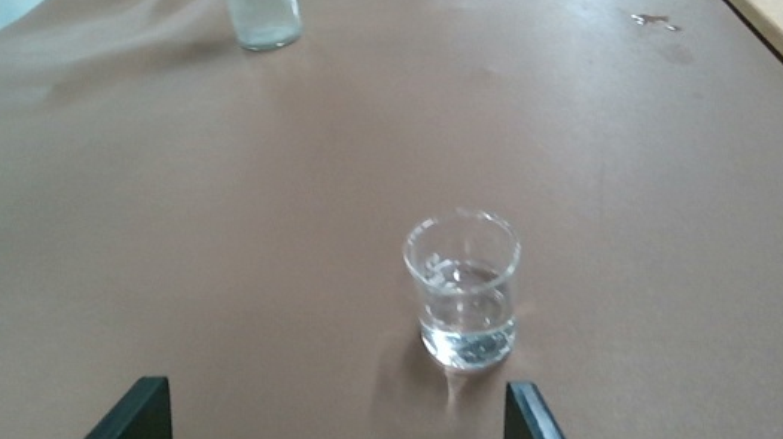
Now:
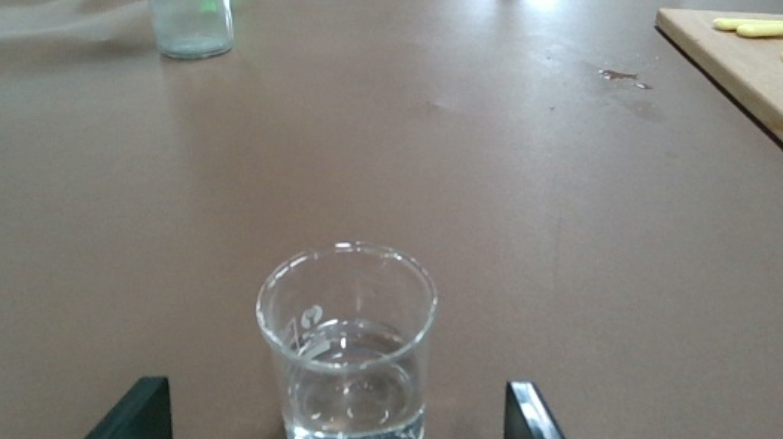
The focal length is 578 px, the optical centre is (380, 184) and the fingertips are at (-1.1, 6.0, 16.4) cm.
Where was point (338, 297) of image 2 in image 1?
[452, 246]
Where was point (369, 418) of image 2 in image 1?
[477, 324]
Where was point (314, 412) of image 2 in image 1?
[441, 320]
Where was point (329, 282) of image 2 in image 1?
[445, 237]
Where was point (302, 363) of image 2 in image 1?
[433, 289]
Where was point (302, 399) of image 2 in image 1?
[434, 311]
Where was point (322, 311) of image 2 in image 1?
[438, 256]
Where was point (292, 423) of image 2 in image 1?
[430, 325]
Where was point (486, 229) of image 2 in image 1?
[544, 180]
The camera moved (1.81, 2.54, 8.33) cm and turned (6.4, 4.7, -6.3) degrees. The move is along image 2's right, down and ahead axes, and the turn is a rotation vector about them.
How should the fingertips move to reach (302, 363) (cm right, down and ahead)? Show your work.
Same point in image 1: (433, 289)
Lens distortion: small
Without the rotation = (433, 289) rotated by (-6.4, -4.7, 6.3) degrees = (371, 360)
Parallax in x = 371 − 302 = 69 px
Pixels from centre = 371 − 380 = -9 px
Depth = (focal length × move right − pixels from centre × move ahead) ÷ parallax = (578 × 1.81 − (-9) × 8.33) ÷ 69 = (1046.18 − (-74.97)) ÷ 69 = 1121.15 ÷ 69 = 16.2 cm
Right of the camera = (x − centre x) × depth ÷ focal length = (302 − 380) × 16.2 ÷ 578 = -2.2 cm
Down from the camera = (y − centre y) × depth ÷ focal length = (363 − 184) × 16.2 ÷ 578 = 5.0 cm
From the fingertips = (right, down, depth) − fingertips = (-2.2, 5.0, 16.2) − (-1.1, 6.0, 16.4) = (-1.1, -1.0, -0.2) cm
Between the fingers? yes
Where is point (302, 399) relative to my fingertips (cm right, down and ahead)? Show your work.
Same point in image 1: (434, 311)
Lens distortion: small
Without the rotation = (434, 311) rotated by (-6.4, -4.7, 6.3) degrees = (369, 383)
Parallax in x = 369 − 302 = 67 px
Pixels from centre = 369 − 380 = -11 px
Depth = (focal length × move right − pixels from centre × move ahead) ÷ parallax = (578 × 1.81 − (-11) × 8.33) ÷ 67 = (1046.18 − (-91.63)) ÷ 67 = 1137.81 ÷ 67 = 17.0 cm
Right of the camera = (x − centre x) × depth ÷ focal length = (302 − 380) × 17.0 ÷ 578 = -2.3 cm
Down from the camera = (y − centre y) × depth ÷ focal length = (399 − 184) × 17.0 ÷ 578 = 6.3 cm
From the fingertips = (right, down, depth) − fingertips = (-2.3, 6.3, 17.0) − (-1.1, 6.0, 16.4) = (-1.2, 0.3, 0.6) cm
Between the fingers? maybe
